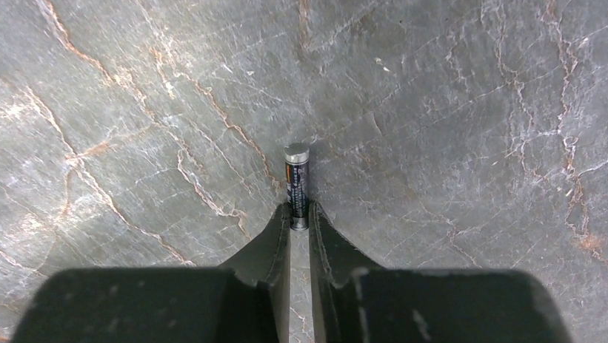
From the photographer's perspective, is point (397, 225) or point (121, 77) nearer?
point (121, 77)

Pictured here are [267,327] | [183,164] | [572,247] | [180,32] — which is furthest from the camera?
[572,247]

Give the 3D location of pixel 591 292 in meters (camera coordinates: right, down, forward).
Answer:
(0.198, 0.084, 0.219)

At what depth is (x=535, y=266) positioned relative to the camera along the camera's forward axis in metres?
0.196

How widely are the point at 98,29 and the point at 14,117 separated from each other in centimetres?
5.0

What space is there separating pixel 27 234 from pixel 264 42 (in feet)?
0.474

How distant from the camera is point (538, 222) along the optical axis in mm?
173

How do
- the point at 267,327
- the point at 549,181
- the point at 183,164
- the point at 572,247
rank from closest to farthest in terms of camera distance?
the point at 267,327 → the point at 183,164 → the point at 549,181 → the point at 572,247

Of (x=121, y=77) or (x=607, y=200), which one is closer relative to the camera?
(x=121, y=77)

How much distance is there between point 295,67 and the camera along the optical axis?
114 millimetres

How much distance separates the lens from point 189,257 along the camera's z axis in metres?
0.167

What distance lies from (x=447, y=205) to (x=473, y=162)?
0.026m

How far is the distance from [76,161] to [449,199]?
168mm

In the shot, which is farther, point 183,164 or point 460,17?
point 183,164

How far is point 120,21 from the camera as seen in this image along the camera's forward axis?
0.330 ft

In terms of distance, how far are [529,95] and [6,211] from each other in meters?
0.228

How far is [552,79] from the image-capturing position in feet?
0.407

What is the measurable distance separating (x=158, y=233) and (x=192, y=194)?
3.2 cm

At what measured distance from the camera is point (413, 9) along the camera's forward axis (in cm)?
10.6

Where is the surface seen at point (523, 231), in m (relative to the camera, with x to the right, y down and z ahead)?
(0.122, 0.033, 0.176)

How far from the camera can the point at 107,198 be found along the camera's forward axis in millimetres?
141

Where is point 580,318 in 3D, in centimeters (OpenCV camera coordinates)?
(20.9, 11.2, 24.1)

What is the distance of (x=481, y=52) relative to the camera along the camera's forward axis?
0.116m
